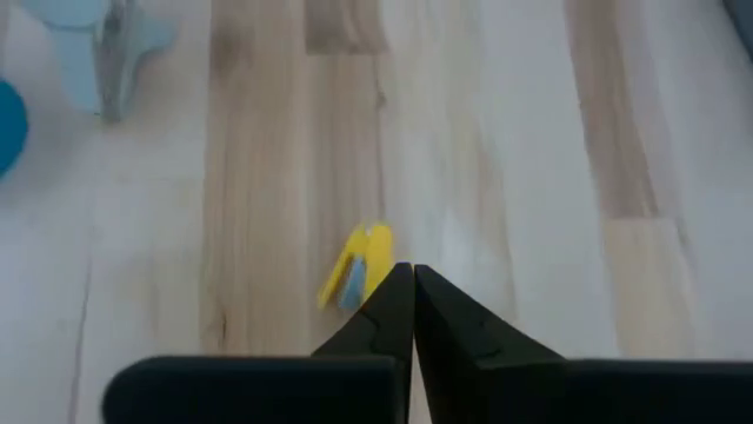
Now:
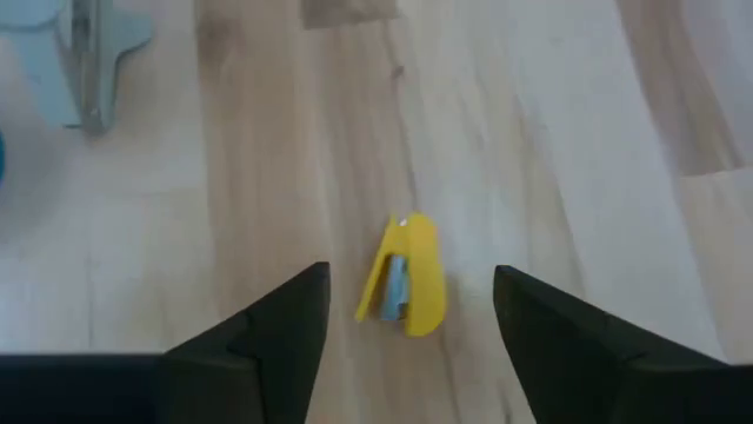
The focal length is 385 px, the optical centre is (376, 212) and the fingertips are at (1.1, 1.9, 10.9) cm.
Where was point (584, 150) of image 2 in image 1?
[531, 185]
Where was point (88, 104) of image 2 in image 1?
[110, 95]
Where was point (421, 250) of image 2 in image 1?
[378, 254]
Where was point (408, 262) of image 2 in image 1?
[366, 263]
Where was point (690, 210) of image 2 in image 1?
[612, 247]
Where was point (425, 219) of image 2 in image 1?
[385, 228]
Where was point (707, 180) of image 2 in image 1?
[630, 224]
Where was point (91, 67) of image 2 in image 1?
[116, 63]
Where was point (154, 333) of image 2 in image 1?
[143, 306]
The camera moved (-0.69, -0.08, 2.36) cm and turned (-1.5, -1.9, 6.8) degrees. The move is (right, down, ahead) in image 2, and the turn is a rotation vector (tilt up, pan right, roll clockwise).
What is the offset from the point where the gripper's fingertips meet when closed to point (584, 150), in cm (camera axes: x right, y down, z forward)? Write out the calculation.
Match in image 1: (531, 185)
Lens distortion: small
Corrected for the turn = (531, 185) rotated by (1.5, 1.9, -6.8) degrees = (541, 155)
Shift in x = 541 - 584 = -43 px
Pixels from centre = 541 - 376 = 165 px
Depth = (focal length * move right - pixels from centre * move ahead) / shift = (385 * (-0.69) - 165 * 2.36) / (-43) = (-265.65 - 389.4) / (-43) = -655.05 / (-43) = 15.2 cm
Right of the camera = (x - centre x) * depth / focal length = (584 - 376) * 15.2 / 385 = 8.2 cm
Down from the camera = (y - centre y) * depth / focal length = (150 - 212) * 15.2 / 385 = -2.4 cm
Offset = (right, down, depth) - fingertips = (8.2, -2.4, 15.2) - (1.1, 1.9, 10.9) = (7.1, -4.3, 4.3) cm
Between the fingers? no
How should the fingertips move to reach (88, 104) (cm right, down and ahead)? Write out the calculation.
Match in image 1: (110, 95)
Lens distortion: small
Corrected for the turn = (110, 95) rotated by (1.5, 1.9, -6.8) degrees = (114, 118)
Shift in x = 114 - 88 = 26 px
Pixels from centre = 114 - 376 = -262 px
Depth = (focal length * move right - pixels from centre * move ahead) / shift = (385 * (-0.69) - (-262) * 2.36) / 26 = (-265.65 - (-618.32)) / 26 = 352.67 / 26 = 13.6 cm
Right of the camera = (x - centre x) * depth / focal length = (88 - 376) * 13.6 / 385 = -10.2 cm
Down from the camera = (y - centre y) * depth / focal length = (104 - 212) * 13.6 / 385 = -3.8 cm
Offset = (right, down, depth) - fingertips = (-10.2, -3.8, 13.6) - (1.1, 1.9, 10.9) = (-11.3, -5.7, 2.7) cm
Between the fingers? no
